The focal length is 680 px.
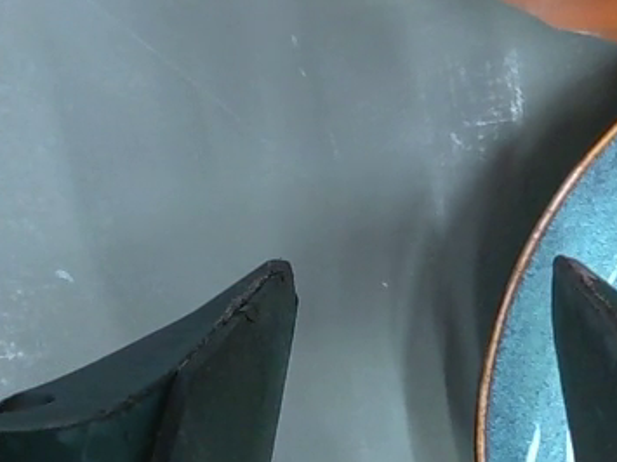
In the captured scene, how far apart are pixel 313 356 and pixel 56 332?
6.5 centimetres

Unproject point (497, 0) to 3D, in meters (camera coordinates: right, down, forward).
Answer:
(0.050, -0.061, 0.171)

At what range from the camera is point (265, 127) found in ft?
0.573

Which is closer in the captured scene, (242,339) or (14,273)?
(242,339)

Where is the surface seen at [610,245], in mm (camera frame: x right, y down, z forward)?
(81, 4, 172)

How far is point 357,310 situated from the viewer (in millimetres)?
187

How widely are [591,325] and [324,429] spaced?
0.104 m

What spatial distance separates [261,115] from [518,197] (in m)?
0.074

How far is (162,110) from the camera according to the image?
172 mm

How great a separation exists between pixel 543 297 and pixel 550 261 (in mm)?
10

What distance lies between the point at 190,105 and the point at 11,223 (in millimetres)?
51

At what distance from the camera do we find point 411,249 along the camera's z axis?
0.185m

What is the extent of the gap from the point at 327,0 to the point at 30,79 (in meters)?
0.073

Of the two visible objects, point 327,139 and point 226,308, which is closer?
point 226,308

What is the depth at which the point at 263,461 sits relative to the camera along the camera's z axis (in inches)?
5.01

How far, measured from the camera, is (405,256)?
185 mm

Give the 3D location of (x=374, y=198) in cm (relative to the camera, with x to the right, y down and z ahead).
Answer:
(1.8, -0.9, 18.1)

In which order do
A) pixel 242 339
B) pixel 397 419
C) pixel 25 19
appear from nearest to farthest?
pixel 242 339
pixel 25 19
pixel 397 419

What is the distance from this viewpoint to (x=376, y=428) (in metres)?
0.195

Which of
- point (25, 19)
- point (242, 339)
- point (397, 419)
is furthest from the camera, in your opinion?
point (397, 419)

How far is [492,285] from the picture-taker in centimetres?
18.9

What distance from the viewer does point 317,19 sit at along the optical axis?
16.9 cm
